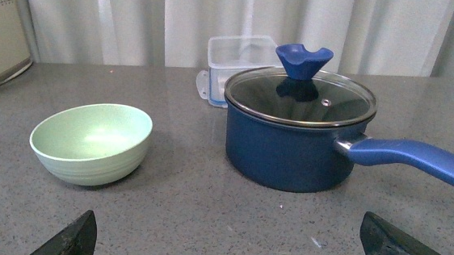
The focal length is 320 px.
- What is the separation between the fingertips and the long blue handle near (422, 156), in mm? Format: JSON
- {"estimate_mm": 225}
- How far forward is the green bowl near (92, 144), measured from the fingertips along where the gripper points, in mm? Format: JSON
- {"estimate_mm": 287}
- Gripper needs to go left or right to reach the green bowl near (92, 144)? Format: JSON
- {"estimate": "left"}
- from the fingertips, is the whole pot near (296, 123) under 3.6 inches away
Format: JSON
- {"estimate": false}
